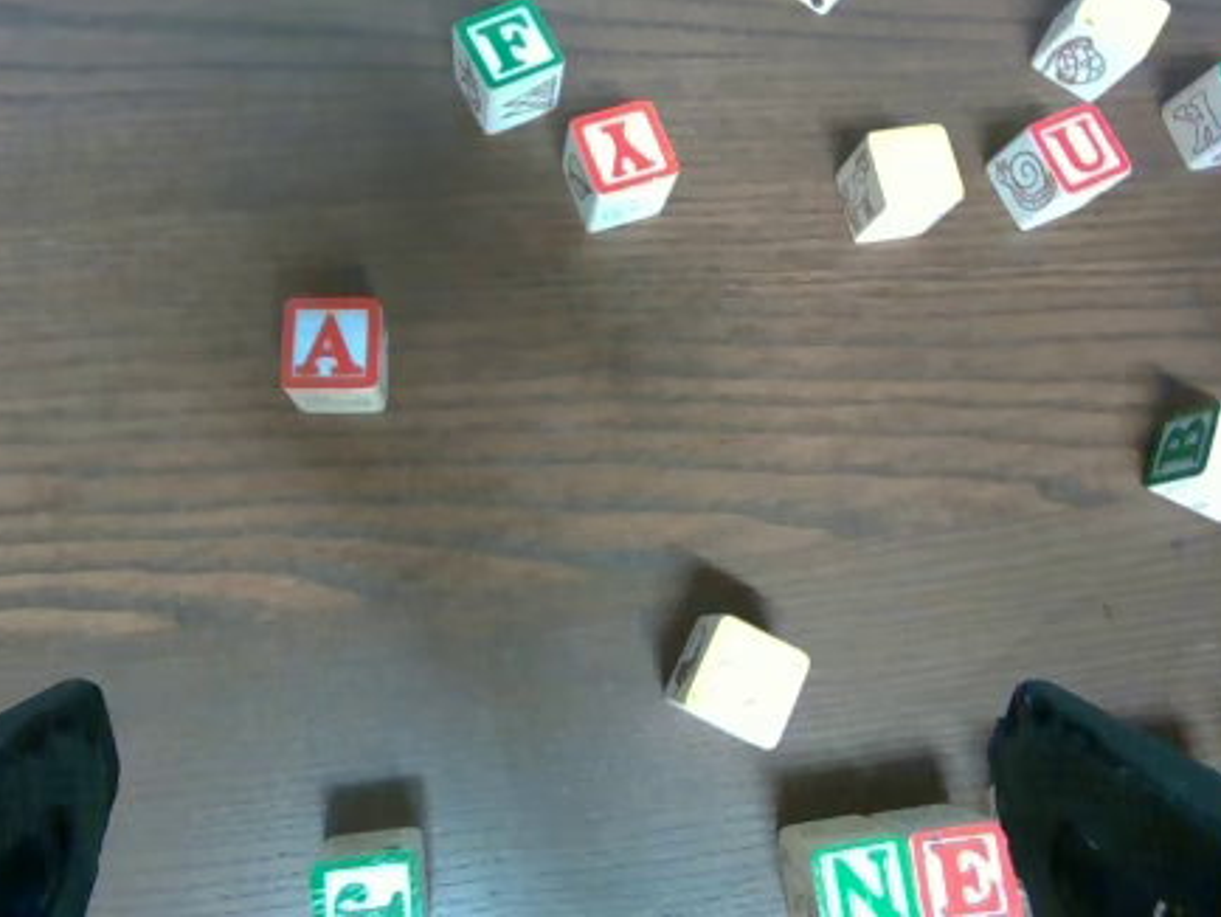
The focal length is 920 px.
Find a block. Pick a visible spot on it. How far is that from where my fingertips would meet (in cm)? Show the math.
Where the fingertips would meet: pixel (536, 735), depth ≈ 9.5 cm
Block: pixel (504, 46), depth ≈ 31.7 cm
Forward = object depth − fingertip depth = 31.7 − 9.5 = 22.2 cm
Right of the fingertips ≈ -1.3 cm
Down from the fingertips ≈ -16.1 cm
Distance = √(forward² + right² + down²) = √(22.2² + (-1.3)² + (-16.1)²) = 27.5 cm
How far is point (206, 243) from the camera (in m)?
0.323
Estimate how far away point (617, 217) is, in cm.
32.9
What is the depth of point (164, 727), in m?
0.283
